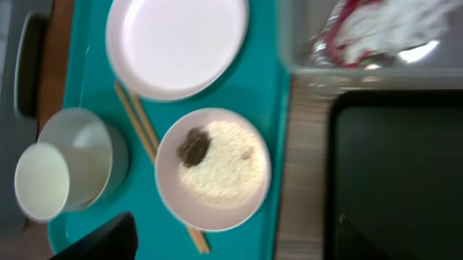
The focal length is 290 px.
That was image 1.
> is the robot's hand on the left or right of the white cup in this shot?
right
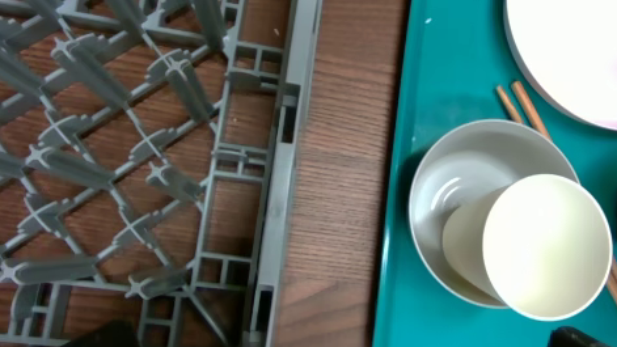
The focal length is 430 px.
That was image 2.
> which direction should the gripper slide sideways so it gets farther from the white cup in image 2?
left
